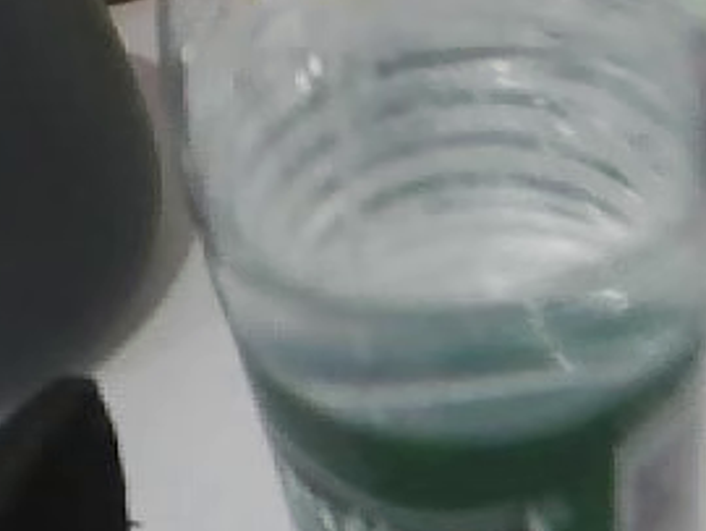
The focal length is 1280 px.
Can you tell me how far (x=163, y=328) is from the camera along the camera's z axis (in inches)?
9.08

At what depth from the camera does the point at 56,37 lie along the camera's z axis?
197 millimetres

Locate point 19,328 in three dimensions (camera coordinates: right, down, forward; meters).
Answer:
(-0.051, 0.009, 0.208)

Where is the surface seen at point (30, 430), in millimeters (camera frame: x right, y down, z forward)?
(-26, 13, 111)

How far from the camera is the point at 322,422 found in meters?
0.128

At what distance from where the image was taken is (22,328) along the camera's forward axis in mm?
208

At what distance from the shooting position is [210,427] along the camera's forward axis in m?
0.215

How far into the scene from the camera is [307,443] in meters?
0.134

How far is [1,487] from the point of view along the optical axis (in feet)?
0.331

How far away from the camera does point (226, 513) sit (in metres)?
0.203

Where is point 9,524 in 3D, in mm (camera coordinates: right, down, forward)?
(-25, 19, 100)

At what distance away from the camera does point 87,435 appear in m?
0.115
